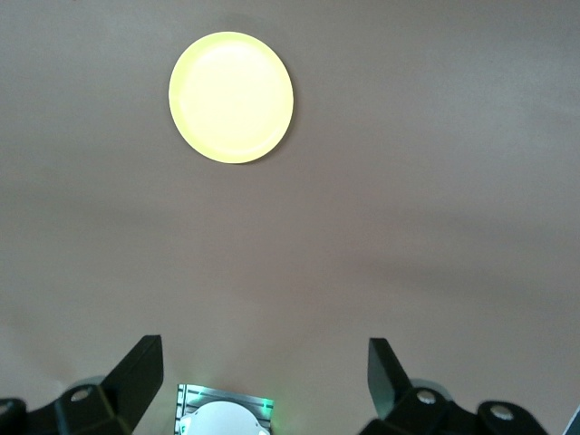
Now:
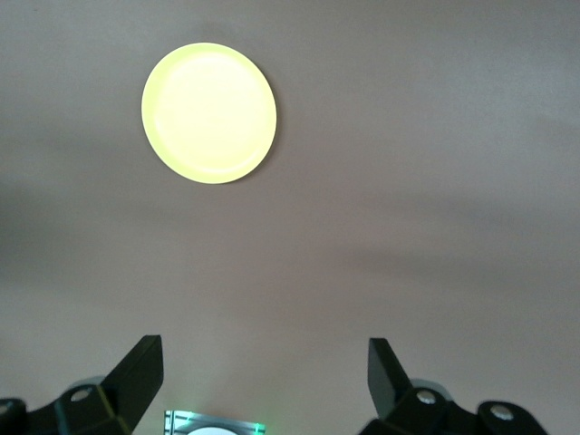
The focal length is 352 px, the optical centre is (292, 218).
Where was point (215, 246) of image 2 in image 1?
[231, 223]
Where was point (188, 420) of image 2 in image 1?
[200, 394]
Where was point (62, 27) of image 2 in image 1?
[98, 16]
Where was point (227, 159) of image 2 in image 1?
[246, 141]
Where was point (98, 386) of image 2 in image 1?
on the gripper
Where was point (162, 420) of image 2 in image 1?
[175, 393]
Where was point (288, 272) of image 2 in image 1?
[300, 250]
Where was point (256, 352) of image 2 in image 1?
[267, 329]
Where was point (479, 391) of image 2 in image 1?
[479, 370]
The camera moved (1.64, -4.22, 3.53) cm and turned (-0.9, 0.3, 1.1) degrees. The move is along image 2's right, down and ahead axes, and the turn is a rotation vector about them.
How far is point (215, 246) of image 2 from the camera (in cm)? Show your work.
In image 1: (231, 223)
Lens distortion: small
With the camera's turn undone = (231, 223) rotated by (0.9, -0.3, -1.1) degrees = (229, 219)
Disparity in y = 219 - 246 = -27 px
Pixels from centre = 219 - 218 = 1 px
Depth = (focal length × move down - pixels from centre × move ahead) / disparity = (352 × (-4.22) - 1 × 3.53) / (-27) = (-1485.44 - 3.53) / (-27) = -1488.97 / (-27) = 55.1 cm
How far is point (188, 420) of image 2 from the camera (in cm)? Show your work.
In image 1: (200, 394)
Lens distortion: small
With the camera's turn undone = (200, 394) rotated by (0.9, -0.3, -1.1) degrees = (202, 389)
Disparity in y = 389 - 420 = -31 px
Pixels from centre = 389 - 218 = 171 px
Depth = (focal length × move down - pixels from centre × move ahead) / disparity = (352 × (-4.22) - 171 × 3.53) / (-31) = (-1485.44 - 603.63) / (-31) = -2089.07 / (-31) = 67.4 cm
